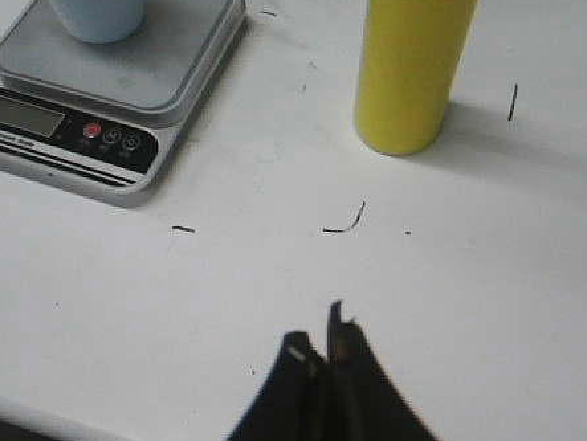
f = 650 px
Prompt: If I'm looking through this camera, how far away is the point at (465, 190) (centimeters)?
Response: 44.7 cm

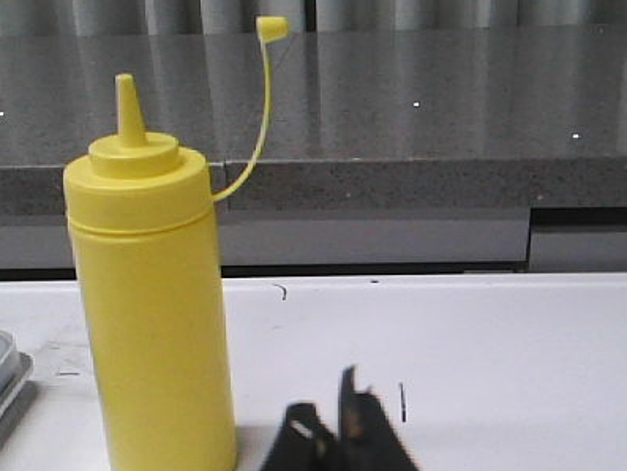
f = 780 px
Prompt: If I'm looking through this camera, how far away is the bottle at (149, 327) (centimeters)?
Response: 33.4 cm

